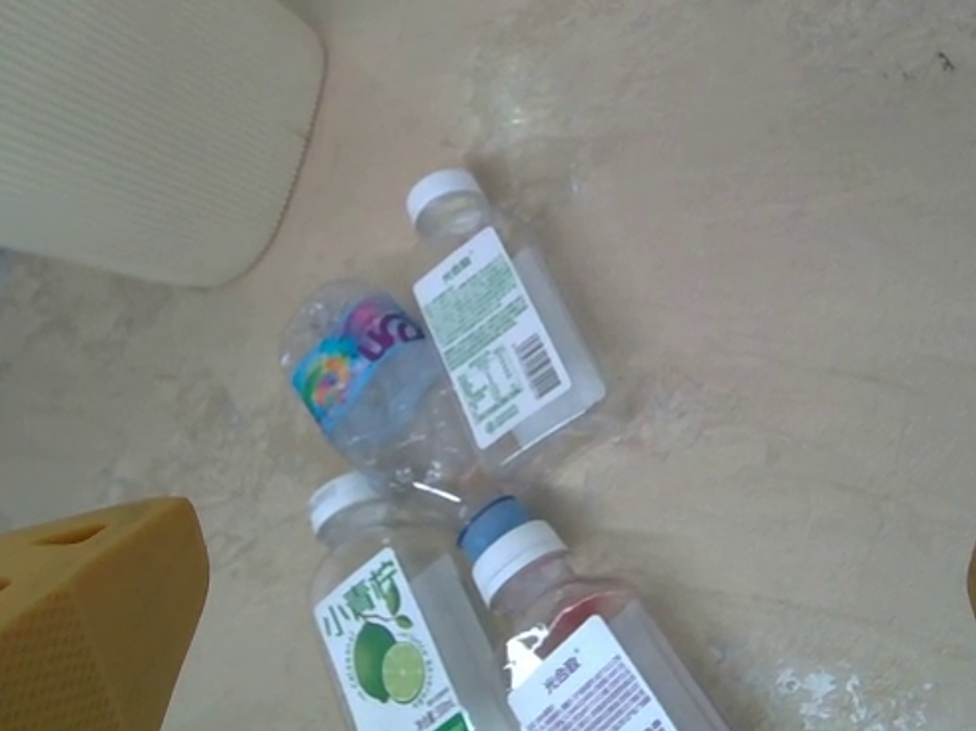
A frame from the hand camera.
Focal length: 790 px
Suppose a pointer is wrongly resting on the red-liquid bottle at [582, 662] instead of the lime-label bottle at [383, 644]. To fix it, should it slide left or right in the picture? Answer: left
Counting everything to the gripper's right as seen by the camera, is the lime-label bottle at [383, 644] one of the things counted? Answer: no
If you index the photo as a matrix with rows counted from the top, does the white-label bottle at [500, 333] sit in an earlier row than the red-liquid bottle at [582, 662]? Answer: yes
